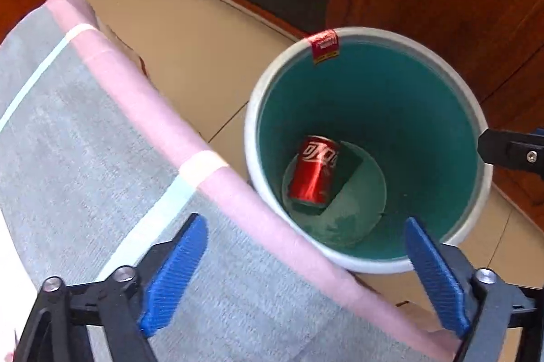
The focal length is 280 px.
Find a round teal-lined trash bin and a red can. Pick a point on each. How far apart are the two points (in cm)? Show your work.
Round teal-lined trash bin: pixel (386, 98), depth ≈ 35.3 cm
Red can: pixel (310, 185), depth ≈ 37.7 cm
Difference across the image ≈ 15.2 cm
Depth difference = 37.7 - 35.3 = 2.4 cm
Straight-line distance = √(difference across the image² + depth difference²) = √(15.2² + 2.4²) = 15.4 cm
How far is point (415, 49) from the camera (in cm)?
26.7
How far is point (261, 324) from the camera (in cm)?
12.5
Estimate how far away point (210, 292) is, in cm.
12.9
